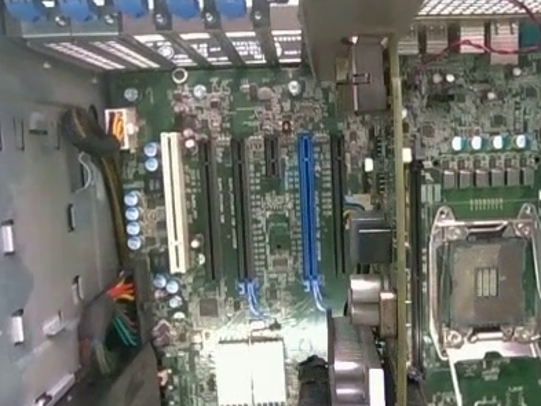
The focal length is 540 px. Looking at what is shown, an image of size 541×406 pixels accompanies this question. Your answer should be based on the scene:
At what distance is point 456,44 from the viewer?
30.1 cm

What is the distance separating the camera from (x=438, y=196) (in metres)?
0.34

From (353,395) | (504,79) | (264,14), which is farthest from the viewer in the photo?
(504,79)

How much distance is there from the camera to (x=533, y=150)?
1.092 ft

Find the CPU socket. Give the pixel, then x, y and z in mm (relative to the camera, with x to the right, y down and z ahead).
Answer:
(483, 277), at (140, 49, 342)

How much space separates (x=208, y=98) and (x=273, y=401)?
0.651ft

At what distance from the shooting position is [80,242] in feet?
1.00

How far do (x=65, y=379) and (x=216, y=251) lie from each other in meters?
0.11

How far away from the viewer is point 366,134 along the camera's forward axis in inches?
13.35

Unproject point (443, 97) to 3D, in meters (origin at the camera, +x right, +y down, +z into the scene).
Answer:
(0.107, -0.065, 0.325)

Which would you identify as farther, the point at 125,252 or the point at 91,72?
the point at 125,252

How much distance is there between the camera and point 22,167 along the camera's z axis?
250mm

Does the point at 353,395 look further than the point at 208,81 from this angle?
No

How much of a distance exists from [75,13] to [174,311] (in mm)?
196

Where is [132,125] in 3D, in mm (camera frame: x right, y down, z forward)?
(-79, -45, 328)

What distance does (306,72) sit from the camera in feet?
1.11

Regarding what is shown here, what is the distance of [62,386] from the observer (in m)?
0.27

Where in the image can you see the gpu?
(398,236)

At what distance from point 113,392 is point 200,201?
12.4 centimetres
